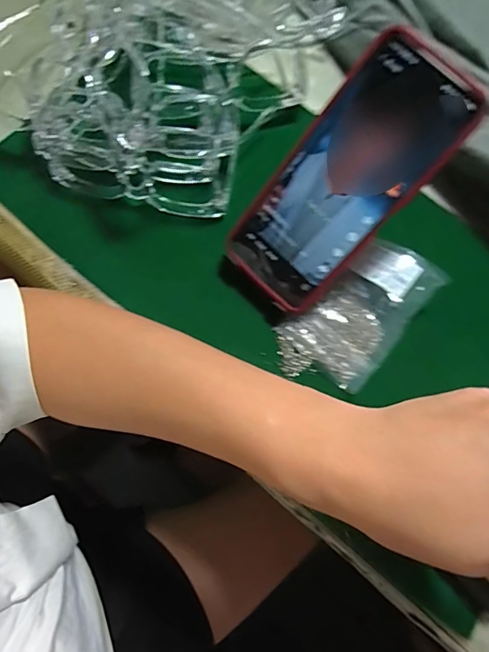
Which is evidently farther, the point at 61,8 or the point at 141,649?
the point at 141,649

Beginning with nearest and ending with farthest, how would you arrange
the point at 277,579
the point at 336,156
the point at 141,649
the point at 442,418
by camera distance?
the point at 442,418 < the point at 336,156 < the point at 277,579 < the point at 141,649

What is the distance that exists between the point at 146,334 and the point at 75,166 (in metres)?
0.200

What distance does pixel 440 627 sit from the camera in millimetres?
293

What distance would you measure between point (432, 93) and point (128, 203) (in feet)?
0.735

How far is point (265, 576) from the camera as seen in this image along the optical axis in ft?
1.546

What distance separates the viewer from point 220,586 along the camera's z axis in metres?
0.459

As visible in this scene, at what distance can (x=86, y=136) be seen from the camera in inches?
13.94

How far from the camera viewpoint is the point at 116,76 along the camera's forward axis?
403 mm

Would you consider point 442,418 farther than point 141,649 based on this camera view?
No

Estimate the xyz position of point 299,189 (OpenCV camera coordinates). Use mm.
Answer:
(37, -93, 318)

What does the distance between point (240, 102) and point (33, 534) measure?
0.364 m

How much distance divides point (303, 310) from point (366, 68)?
15.3cm

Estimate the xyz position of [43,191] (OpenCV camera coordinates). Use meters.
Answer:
(-0.166, -0.109, 0.361)

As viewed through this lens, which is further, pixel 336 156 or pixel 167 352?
pixel 336 156

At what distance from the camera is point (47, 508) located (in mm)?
276

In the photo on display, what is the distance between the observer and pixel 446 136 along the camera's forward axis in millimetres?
283

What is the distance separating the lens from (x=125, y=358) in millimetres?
224

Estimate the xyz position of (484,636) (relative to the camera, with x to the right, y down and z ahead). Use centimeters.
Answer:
(16.4, 21.4, 29.4)

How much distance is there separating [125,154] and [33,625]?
0.325 meters

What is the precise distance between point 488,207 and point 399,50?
0.152 meters

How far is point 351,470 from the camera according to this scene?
0.627 feet

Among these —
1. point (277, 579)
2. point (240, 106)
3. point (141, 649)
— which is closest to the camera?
point (240, 106)
